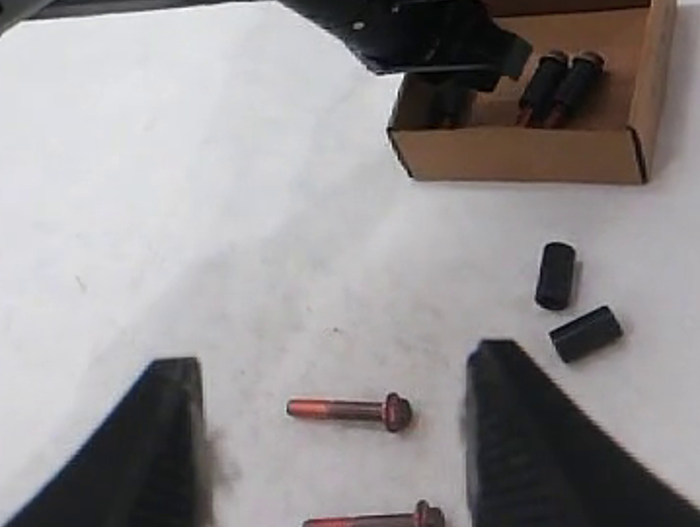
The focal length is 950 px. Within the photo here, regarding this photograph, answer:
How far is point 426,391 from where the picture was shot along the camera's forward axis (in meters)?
0.53

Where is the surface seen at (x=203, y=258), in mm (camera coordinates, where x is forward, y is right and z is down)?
(642, -98, -3)

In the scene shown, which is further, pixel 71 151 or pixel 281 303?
pixel 71 151

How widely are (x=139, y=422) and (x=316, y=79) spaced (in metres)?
0.62

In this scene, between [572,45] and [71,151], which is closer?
[572,45]

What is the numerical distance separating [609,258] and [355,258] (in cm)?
15.1

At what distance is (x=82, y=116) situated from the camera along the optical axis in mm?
781

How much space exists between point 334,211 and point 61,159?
26.3cm

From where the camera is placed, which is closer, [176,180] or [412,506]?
[412,506]

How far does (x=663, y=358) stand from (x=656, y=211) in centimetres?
8.9

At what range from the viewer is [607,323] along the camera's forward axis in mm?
499

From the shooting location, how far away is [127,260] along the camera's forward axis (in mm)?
666

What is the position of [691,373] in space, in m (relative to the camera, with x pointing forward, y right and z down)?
(0.484, 0.165, 0.052)

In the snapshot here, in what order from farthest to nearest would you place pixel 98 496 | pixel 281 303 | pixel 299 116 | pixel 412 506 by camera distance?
pixel 299 116 → pixel 281 303 → pixel 412 506 → pixel 98 496

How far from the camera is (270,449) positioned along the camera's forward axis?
545 millimetres

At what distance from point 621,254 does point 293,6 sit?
22.3cm

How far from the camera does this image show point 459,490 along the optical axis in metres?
0.49

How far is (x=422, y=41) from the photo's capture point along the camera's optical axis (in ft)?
1.67

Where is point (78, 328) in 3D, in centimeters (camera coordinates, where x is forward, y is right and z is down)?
(64.8, -18.1, 4.3)

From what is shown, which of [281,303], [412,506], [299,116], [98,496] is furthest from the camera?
[299,116]

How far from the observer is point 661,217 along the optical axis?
1.757 feet

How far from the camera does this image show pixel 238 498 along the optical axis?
535mm

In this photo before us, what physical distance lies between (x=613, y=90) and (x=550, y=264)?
0.454 ft
